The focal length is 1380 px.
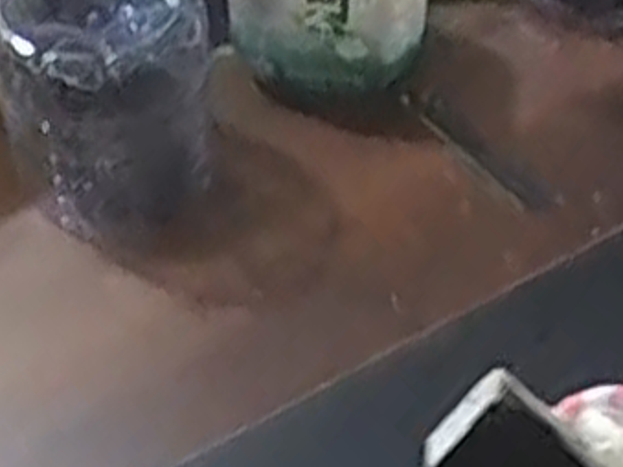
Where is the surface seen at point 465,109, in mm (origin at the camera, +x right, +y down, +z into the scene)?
(80, -65, 712)

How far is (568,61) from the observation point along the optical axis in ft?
2.39

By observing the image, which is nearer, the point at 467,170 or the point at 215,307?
the point at 215,307

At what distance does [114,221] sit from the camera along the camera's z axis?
25.80 inches

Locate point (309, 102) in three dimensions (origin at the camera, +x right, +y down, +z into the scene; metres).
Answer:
(-0.001, -0.068, 0.713)

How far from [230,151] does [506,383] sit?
0.32 meters

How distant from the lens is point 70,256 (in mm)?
653

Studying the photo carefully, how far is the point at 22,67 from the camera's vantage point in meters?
0.60

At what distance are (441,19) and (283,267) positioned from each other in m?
0.18

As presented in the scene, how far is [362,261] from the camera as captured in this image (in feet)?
2.16

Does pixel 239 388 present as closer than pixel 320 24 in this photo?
Yes

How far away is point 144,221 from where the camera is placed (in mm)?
662

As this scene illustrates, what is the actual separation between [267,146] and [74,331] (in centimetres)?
14.4

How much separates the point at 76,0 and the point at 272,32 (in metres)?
0.11

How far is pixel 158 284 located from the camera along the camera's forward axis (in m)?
0.64

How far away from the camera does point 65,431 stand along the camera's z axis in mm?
596

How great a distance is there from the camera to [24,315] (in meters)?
0.63

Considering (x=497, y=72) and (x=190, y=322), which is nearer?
(x=190, y=322)

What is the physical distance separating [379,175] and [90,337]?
0.17 metres

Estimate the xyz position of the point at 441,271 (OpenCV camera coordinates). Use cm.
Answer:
(6.2, 1.8, 65.7)

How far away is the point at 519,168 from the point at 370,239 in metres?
0.09
